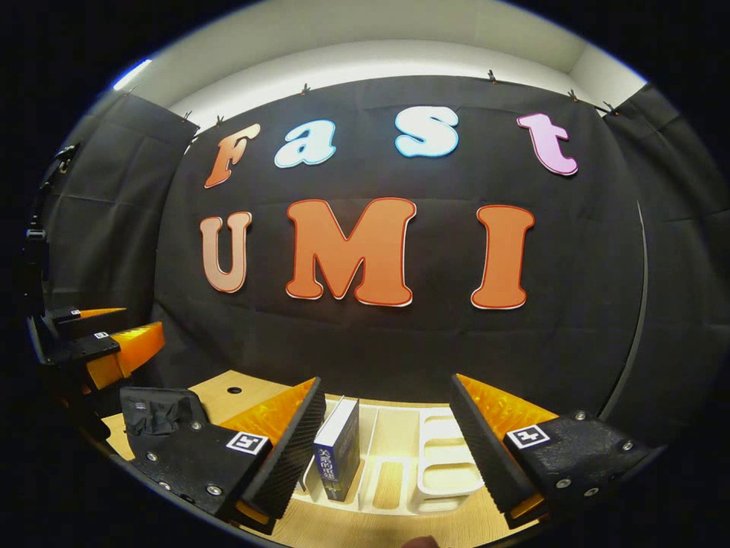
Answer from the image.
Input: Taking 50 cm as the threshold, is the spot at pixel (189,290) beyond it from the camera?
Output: yes
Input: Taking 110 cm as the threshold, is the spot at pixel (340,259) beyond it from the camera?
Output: no
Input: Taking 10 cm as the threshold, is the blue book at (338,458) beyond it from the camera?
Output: yes
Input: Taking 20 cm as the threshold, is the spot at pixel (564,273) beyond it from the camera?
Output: yes
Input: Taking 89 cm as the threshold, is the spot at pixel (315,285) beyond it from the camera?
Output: no
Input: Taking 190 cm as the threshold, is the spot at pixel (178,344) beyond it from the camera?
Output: no
